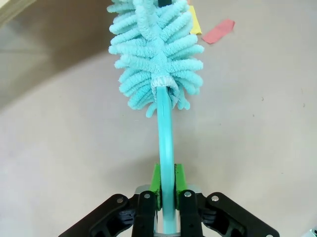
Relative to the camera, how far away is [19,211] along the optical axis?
23.8 centimetres

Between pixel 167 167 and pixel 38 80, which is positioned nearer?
pixel 167 167

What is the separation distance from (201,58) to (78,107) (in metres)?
0.171

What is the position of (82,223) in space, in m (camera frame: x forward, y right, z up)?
(0.080, -0.041, -0.055)

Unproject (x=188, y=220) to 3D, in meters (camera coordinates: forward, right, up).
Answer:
(0.081, 0.016, -0.051)

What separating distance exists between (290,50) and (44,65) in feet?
1.214

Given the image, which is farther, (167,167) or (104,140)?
(104,140)

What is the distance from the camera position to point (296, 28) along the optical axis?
194 millimetres

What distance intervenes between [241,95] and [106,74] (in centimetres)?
17.4

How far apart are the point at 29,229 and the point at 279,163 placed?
0.455 meters

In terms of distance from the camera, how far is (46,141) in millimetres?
225

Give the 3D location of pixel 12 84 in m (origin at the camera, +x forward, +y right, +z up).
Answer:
(0.226, -0.247, 0.065)

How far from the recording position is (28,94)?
8.82 inches

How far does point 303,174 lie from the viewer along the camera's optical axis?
20.7 cm

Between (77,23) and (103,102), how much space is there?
0.130 m

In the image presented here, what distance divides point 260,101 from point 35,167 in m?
0.344

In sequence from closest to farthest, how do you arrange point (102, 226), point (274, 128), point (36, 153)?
1. point (102, 226)
2. point (274, 128)
3. point (36, 153)

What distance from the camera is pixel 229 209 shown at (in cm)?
8.6

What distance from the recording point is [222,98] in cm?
20.9

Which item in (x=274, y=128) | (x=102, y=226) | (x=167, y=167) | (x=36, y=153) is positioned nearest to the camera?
(x=102, y=226)

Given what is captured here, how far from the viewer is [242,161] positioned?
0.212 meters

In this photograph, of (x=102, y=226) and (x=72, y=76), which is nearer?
(x=102, y=226)

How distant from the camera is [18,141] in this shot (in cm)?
22.9
